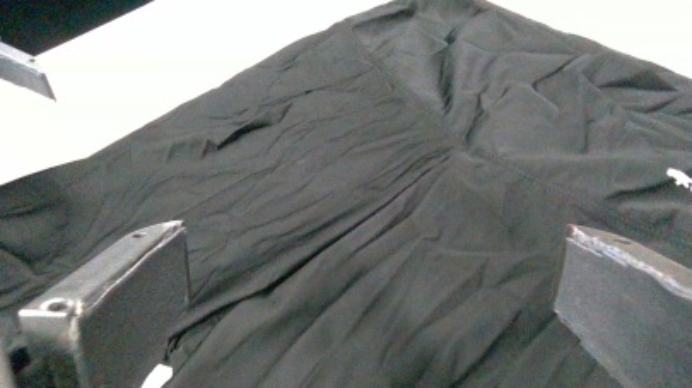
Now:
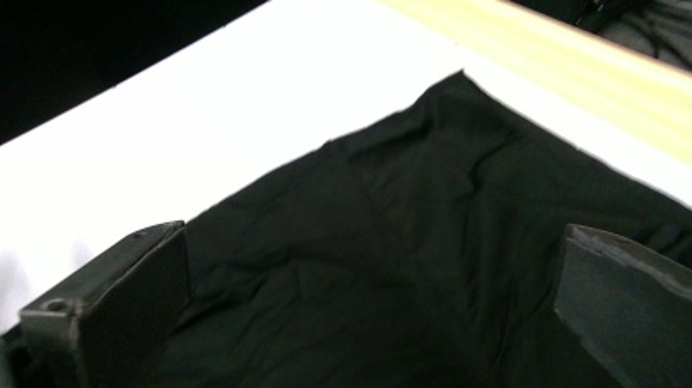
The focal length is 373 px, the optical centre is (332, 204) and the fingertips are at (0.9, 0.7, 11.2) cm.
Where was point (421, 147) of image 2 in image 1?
[409, 25]
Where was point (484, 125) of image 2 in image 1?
[457, 6]
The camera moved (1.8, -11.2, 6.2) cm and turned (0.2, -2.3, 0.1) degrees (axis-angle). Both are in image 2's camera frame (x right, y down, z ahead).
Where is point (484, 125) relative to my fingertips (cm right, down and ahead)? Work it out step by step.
Match in image 1: (457, 6)
Lens distortion: small
Without the rotation = (457, 6) rotated by (-0.2, 2.3, -0.1) degrees = (473, 5)
Disparity in y = 5 - 125 = -120 px
Pixels from centre = 5 - 204 = -199 px
Depth = (focal length · move down - pixels from centre · move ahead) / disparity = (373 · (-11.2) - (-199) · 6.2) / (-120) = (-4177.6 - (-1233.8)) / (-120) = -2943.8 / (-120) = 24.5 cm
Right of the camera = (x - centre x) · depth / focal length = (484 - 332) · 24.5 / 373 = 10.0 cm
Down from the camera = (y - centre y) · depth / focal length = (125 - 204) · 24.5 / 373 = -5.2 cm
From the fingertips = (right, down, depth) - fingertips = (10.0, -5.2, 24.5) - (0.9, 0.7, 11.2) = (9.1, -5.9, 13.3) cm
If I closed now, would that point be between the fingertips? no
